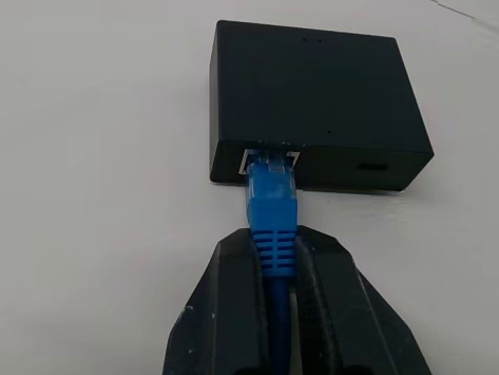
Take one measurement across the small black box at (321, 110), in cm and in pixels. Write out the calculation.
Physical span ≈ 4.6 cm
Edges: (316, 189), (327, 31)
Span in pixels = √((327 − 316)² + (189 − 31)²) = 158 px
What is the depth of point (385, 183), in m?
0.11
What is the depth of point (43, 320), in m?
0.09
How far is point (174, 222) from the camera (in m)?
0.10
